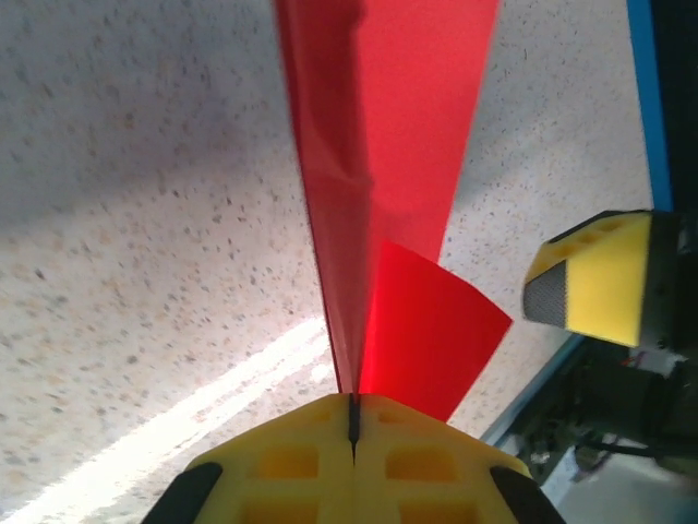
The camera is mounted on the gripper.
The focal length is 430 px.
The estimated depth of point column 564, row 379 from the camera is 38 cm.
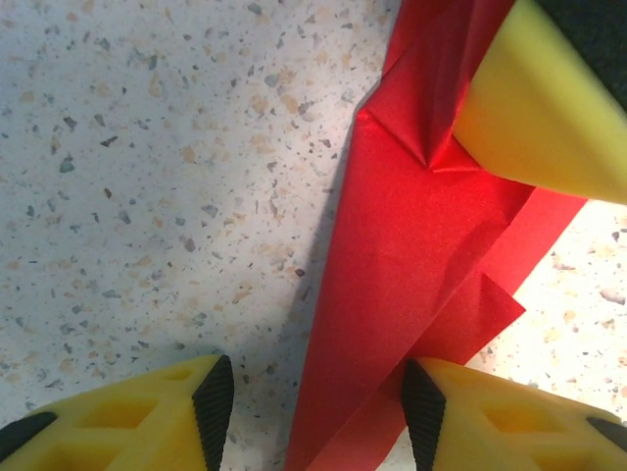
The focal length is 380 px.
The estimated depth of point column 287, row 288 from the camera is 9 cm.
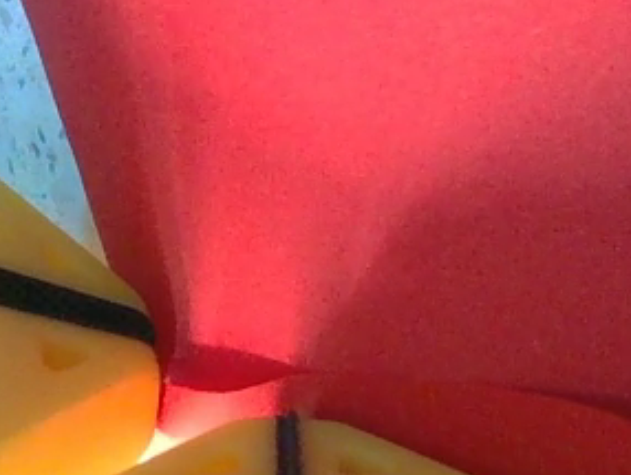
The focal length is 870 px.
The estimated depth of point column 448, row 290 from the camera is 8 cm.
